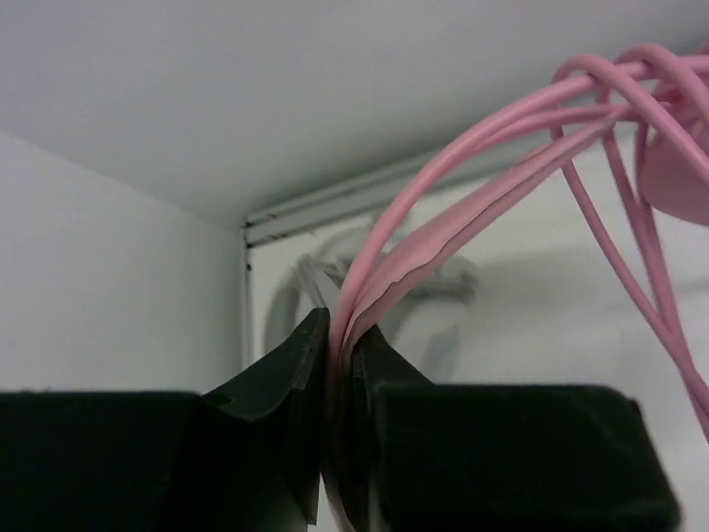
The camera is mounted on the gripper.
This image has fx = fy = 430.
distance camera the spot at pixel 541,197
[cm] It's 38.4 cm away.
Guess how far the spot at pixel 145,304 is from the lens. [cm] Estimated at 49.6 cm.
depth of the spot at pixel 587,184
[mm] The spot at pixel 587,184 sits about 368 mm away.
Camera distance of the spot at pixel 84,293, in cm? Maybe 43.8 cm.
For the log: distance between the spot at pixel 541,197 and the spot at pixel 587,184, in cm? Around 3.8 cm, point to point.
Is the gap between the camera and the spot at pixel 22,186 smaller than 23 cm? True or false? False.
